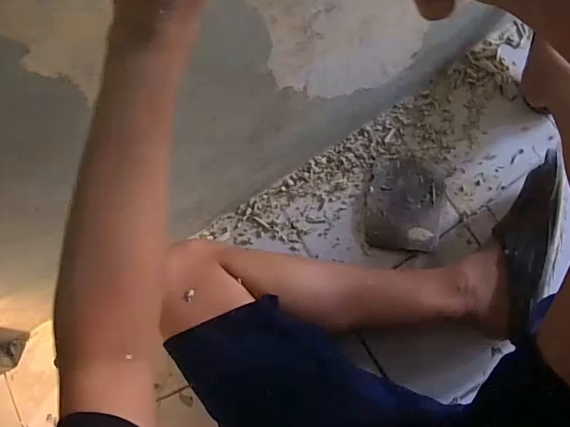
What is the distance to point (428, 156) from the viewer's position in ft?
2.27

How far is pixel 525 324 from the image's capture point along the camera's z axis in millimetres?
501

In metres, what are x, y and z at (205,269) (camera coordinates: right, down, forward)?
(-0.099, 0.071, 0.583)

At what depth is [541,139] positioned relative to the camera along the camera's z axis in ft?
2.17

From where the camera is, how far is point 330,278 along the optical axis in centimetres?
57.9

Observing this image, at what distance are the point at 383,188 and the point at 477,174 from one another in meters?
0.14

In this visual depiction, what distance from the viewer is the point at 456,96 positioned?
0.71 m

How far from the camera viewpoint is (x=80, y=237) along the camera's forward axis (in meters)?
0.29

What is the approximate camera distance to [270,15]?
42.6cm

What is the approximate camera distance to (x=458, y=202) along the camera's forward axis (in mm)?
662

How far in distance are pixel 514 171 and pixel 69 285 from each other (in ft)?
2.02

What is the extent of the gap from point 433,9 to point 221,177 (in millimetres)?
429

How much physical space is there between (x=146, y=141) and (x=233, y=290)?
0.32 meters

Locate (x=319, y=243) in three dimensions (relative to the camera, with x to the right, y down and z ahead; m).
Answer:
(0.052, 0.046, 0.704)

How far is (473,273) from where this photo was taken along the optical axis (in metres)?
0.57

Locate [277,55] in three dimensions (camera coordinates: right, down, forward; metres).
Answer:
(-0.007, -0.168, 0.484)
